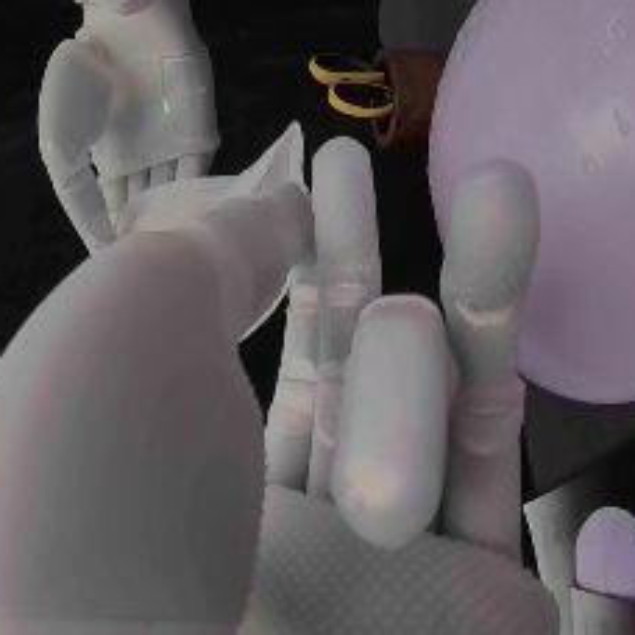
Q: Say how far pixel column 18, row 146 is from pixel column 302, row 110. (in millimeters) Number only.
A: 947
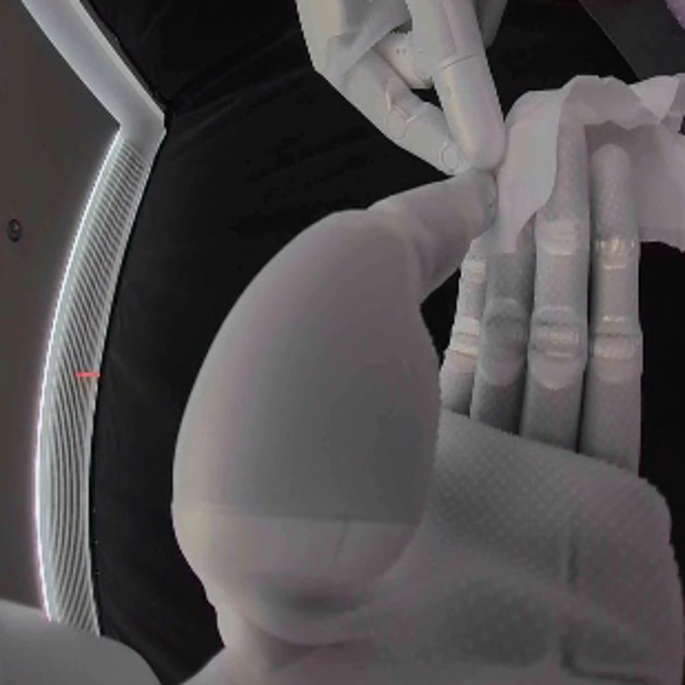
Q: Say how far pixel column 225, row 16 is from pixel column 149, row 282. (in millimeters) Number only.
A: 892
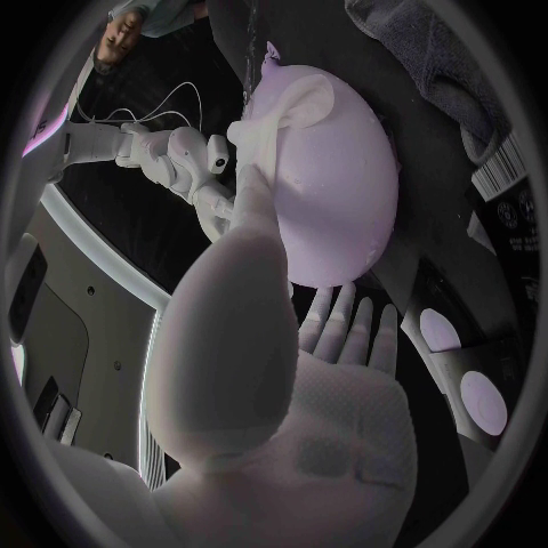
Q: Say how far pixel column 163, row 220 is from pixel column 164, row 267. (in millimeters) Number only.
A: 439
